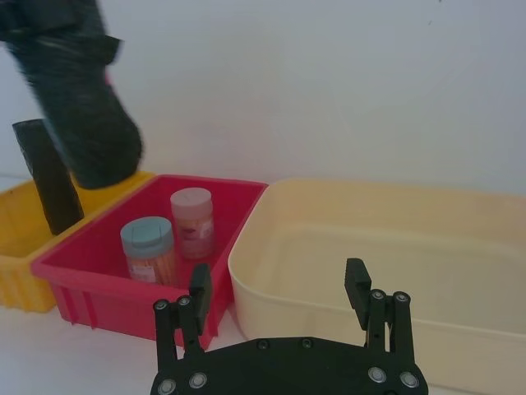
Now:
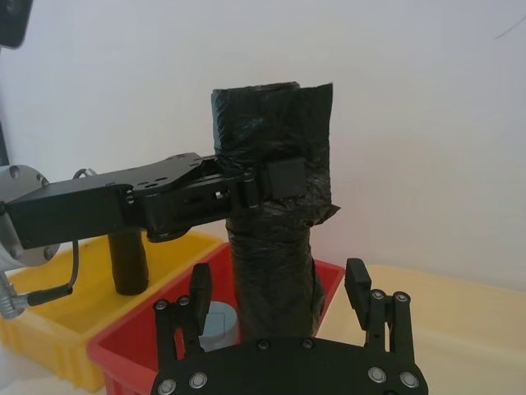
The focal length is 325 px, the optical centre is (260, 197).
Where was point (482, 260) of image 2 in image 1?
[382, 168]
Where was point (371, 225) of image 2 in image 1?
[292, 146]
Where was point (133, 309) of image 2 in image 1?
[73, 232]
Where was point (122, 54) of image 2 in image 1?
out of view
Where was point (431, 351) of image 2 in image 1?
[342, 243]
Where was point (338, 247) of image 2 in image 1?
[265, 170]
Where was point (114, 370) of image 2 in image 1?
[61, 279]
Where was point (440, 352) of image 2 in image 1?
[349, 243]
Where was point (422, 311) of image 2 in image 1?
[335, 213]
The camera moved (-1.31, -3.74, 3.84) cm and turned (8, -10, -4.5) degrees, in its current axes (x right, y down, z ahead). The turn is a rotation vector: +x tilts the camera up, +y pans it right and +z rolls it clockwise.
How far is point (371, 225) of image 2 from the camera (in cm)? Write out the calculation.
Match in image 1: (292, 146)
Lens distortion: small
Without the rotation = (292, 146) rotated by (-8, 10, 4.5) degrees = (352, 196)
Shift in y = 196 − 225 = -29 px
Pixels from centre = 196 − 197 = -1 px
Depth = (focal length × move down − pixels from centre × move ahead) / shift = (325 × (-3.74) − (-1) × 3.84) / (-29) = (-1215.5 − (-3.84)) / (-29) = -1211.66 / (-29) = 41.8 cm
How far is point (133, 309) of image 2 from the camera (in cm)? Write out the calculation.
Match in image 1: (73, 232)
Lens distortion: small
Without the rotation = (73, 232) rotated by (-8, 10, 4.5) degrees = (136, 262)
Shift in y = 262 − 309 = -47 px
Pixels from centre = 262 − 197 = 65 px
Depth = (focal length × move down − pixels from centre × move ahead) / shift = (325 × (-3.74) − 65 × 3.84) / (-47) = (-1215.5 − 249.6) / (-47) = -1465.1 / (-47) = 31.2 cm
